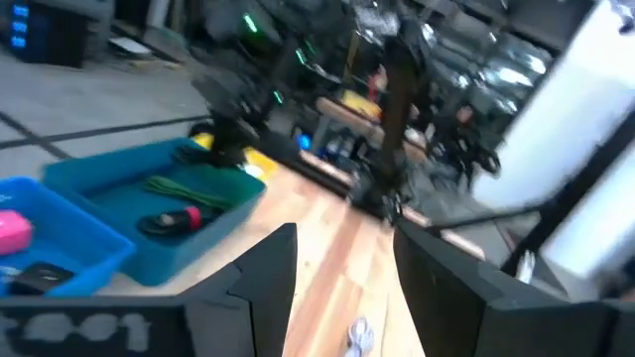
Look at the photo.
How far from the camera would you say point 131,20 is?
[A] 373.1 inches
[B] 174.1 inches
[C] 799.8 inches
B

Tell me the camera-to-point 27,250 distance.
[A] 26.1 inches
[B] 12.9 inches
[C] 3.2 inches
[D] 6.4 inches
B

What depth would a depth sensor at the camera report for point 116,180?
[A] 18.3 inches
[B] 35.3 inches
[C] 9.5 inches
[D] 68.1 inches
A

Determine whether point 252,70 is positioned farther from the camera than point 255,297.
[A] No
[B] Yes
B

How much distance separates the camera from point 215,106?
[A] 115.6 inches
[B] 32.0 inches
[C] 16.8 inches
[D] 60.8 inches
C

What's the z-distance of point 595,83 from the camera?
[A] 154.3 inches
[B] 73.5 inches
A

